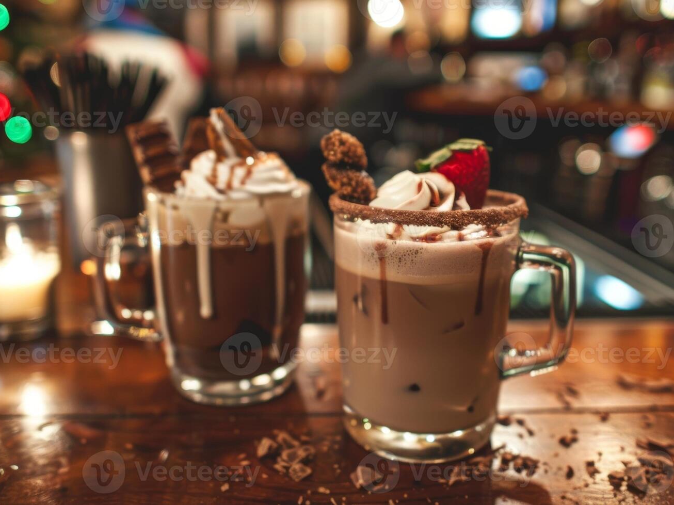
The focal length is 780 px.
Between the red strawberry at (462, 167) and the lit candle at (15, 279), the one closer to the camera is the red strawberry.
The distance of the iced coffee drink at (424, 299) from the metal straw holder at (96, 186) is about 29.2 centimetres.
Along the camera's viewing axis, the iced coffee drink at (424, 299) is 33.0 centimetres out.
